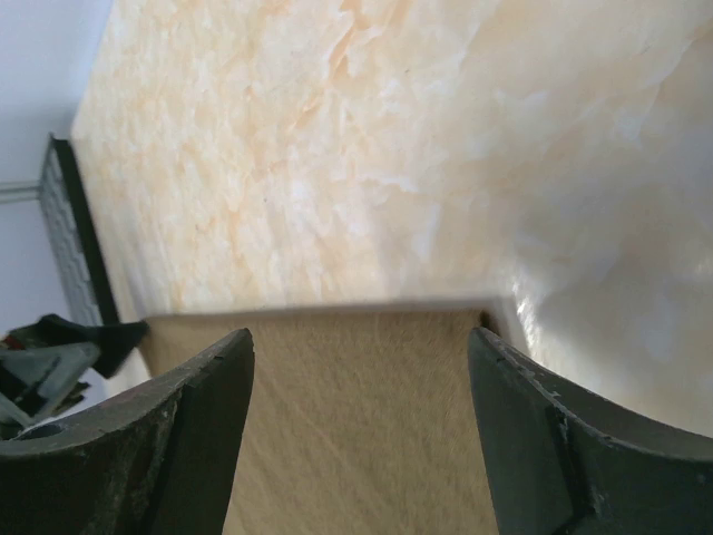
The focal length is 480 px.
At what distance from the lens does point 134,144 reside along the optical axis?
0.442 m

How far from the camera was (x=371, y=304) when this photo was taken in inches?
8.62

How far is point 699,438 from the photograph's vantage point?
0.228 ft

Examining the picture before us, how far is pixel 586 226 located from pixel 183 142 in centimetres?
30.0

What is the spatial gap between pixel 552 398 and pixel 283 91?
7.86 inches

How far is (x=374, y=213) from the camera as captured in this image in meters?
0.204

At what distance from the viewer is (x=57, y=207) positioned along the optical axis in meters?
0.738

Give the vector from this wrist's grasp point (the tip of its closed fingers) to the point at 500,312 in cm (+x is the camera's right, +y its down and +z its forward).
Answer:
(4.8, -0.6, 1.4)

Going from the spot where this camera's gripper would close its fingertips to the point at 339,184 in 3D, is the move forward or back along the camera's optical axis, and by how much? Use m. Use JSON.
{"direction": "forward", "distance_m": 0.070}

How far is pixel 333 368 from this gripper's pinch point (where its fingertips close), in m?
0.111

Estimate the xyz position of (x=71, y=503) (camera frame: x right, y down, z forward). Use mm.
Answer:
(-34, 28, 58)

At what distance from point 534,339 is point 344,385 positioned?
12.0cm

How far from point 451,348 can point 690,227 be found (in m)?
0.093

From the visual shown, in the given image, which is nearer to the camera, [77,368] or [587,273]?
[587,273]

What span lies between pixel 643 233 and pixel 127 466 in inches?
4.94

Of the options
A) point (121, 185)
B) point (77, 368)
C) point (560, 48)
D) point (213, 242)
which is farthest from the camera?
point (121, 185)

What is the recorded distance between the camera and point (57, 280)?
91.7 centimetres

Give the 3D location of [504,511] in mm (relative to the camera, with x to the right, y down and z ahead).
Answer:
(35, 57, 110)

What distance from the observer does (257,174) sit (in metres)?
0.275

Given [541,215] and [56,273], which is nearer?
[541,215]

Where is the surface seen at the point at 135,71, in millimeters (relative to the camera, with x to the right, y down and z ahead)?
(-180, -159, 397)

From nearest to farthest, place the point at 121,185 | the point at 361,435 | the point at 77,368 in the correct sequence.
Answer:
the point at 361,435 → the point at 77,368 → the point at 121,185

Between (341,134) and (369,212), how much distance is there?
0.120ft

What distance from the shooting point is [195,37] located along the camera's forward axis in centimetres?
30.2

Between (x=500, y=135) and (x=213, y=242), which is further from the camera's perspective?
(x=213, y=242)

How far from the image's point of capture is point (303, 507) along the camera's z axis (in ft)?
1.056

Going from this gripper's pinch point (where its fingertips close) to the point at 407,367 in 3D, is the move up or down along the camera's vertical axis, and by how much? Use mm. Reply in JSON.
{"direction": "down", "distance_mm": 22}
